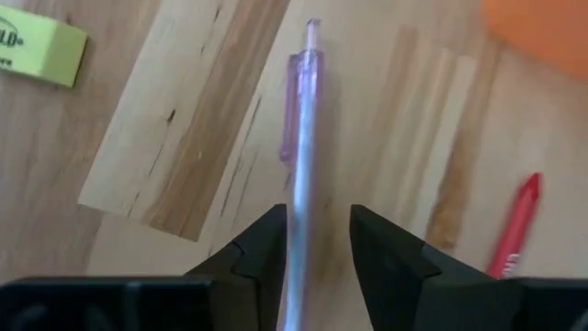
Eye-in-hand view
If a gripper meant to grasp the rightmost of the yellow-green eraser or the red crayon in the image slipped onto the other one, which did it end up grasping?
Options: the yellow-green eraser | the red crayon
the yellow-green eraser
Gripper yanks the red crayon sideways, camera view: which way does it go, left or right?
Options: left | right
left
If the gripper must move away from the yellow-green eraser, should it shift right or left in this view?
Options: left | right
right
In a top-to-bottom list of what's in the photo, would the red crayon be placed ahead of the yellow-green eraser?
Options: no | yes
no
